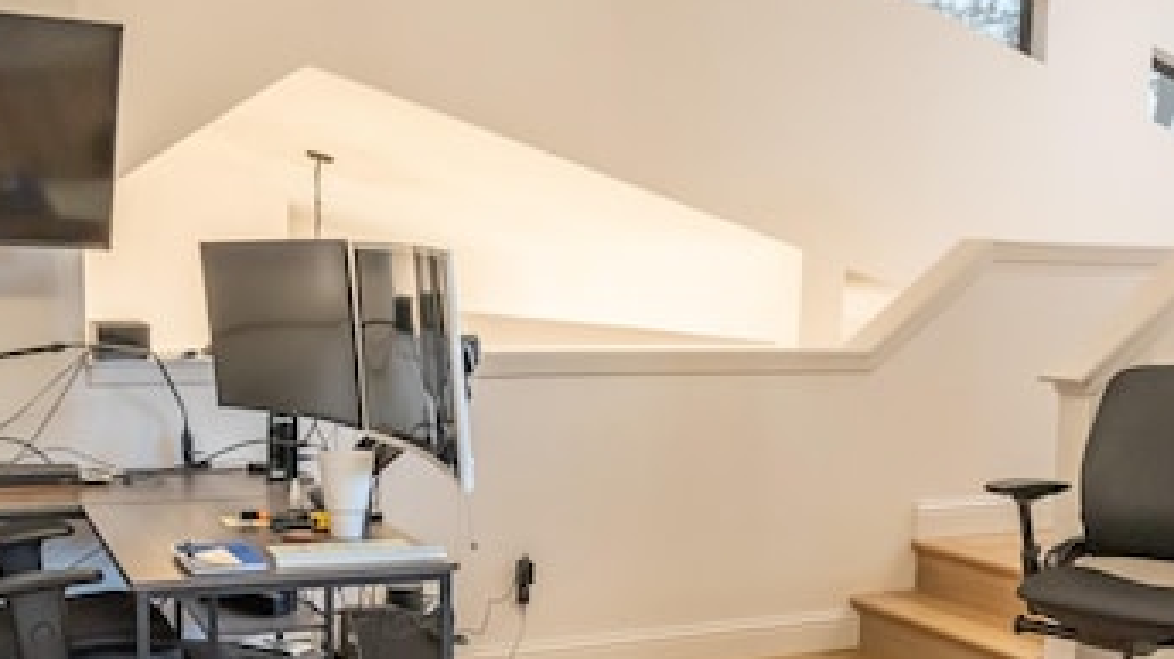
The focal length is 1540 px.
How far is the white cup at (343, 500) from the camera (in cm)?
311.1
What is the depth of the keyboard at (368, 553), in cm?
295.0
